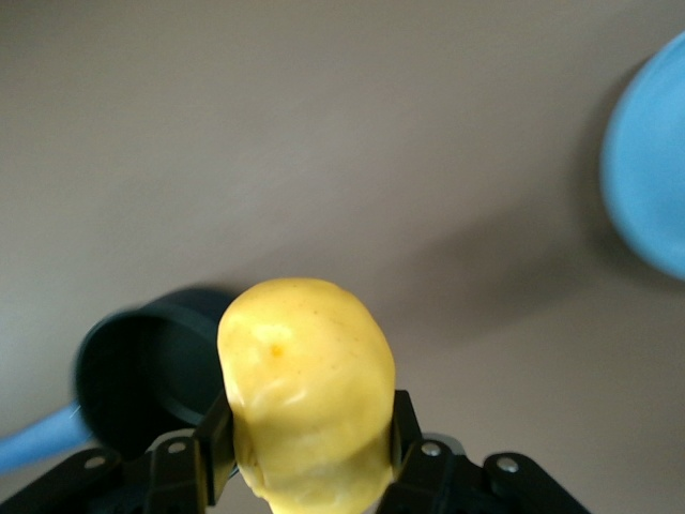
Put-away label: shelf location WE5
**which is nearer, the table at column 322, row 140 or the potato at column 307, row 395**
The potato is closest.

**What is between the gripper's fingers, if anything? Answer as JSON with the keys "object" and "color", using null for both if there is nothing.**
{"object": "potato-like lump", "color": "yellow"}

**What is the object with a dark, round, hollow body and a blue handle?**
A toy pot or pan

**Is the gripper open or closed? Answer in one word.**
Open

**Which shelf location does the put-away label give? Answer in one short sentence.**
The label gives shelf location WE5.

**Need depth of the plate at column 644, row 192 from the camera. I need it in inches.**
Approximately 12.4 inches.

